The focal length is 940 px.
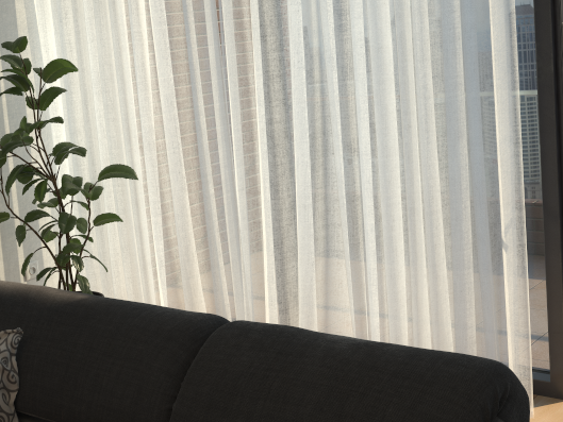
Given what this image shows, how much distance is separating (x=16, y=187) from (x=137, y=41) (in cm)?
99

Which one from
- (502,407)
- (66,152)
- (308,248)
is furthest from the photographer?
(66,152)

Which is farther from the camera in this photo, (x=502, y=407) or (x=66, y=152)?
(x=66, y=152)

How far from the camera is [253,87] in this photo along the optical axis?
3.83 m

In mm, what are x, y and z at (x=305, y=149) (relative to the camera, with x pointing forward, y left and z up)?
(3643, -93, 238)

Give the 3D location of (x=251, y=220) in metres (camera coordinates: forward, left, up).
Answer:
(3.90, 0.12, -0.04)

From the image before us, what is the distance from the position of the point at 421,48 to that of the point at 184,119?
3.95 feet

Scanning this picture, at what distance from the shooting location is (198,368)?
198 centimetres

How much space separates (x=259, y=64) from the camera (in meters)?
3.66

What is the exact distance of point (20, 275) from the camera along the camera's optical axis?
14.7 feet

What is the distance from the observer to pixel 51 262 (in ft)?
15.2

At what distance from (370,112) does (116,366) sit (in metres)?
1.70

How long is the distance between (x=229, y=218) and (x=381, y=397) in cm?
222

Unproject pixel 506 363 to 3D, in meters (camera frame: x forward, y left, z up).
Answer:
(3.45, -0.78, -0.53)

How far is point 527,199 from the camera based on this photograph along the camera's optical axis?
3491mm

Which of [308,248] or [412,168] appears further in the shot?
[308,248]

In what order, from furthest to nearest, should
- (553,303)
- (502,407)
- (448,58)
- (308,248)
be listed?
(308,248) → (553,303) → (448,58) → (502,407)

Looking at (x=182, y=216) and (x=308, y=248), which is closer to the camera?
(x=308, y=248)

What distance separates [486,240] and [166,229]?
150 cm

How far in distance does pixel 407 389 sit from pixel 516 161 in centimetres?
159

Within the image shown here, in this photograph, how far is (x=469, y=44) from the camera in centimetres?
315

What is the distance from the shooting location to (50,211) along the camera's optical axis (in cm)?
461

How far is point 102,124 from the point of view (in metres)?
4.27
